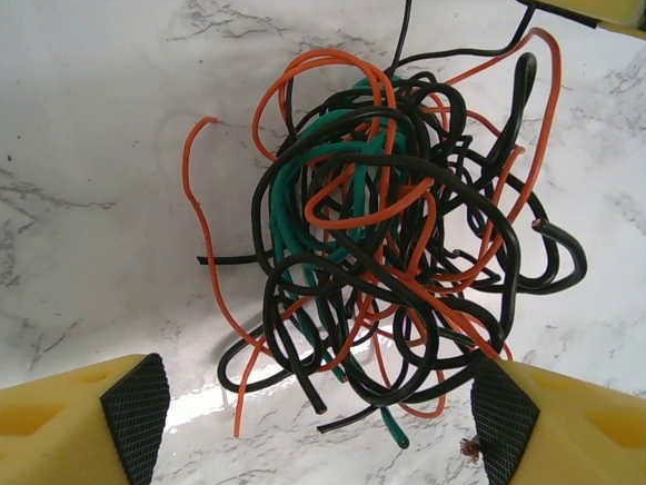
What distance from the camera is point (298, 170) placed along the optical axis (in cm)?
12.7

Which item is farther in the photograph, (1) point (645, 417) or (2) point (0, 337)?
(2) point (0, 337)

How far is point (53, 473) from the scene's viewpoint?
0.186 feet

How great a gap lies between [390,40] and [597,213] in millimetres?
137

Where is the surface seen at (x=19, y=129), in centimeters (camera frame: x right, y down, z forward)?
(-8.5, -3.2, 12.0)

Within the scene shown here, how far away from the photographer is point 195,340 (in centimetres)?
14.3

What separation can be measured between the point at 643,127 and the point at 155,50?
0.778 feet

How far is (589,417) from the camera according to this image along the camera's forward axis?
0.070m

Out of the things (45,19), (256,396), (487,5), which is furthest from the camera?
(487,5)

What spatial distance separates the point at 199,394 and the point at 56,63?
0.110 metres

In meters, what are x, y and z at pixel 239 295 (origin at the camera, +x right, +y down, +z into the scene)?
(-0.029, 0.018, 0.148)

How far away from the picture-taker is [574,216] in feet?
0.689

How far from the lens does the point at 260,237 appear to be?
0.452ft

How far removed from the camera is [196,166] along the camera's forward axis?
0.458 ft

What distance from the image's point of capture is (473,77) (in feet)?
0.592

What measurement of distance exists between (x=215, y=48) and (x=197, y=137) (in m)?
0.029

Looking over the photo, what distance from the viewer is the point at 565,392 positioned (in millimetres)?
77

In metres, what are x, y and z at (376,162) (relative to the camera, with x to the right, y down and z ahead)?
(0.013, -0.020, 0.109)

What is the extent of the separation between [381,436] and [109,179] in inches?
5.48

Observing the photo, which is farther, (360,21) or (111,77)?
(360,21)

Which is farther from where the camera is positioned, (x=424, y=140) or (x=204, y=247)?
(x=204, y=247)

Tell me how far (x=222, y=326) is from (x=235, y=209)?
0.040 meters

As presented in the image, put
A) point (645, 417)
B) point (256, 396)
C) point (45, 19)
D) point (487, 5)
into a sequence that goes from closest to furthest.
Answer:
point (645, 417) → point (45, 19) → point (256, 396) → point (487, 5)
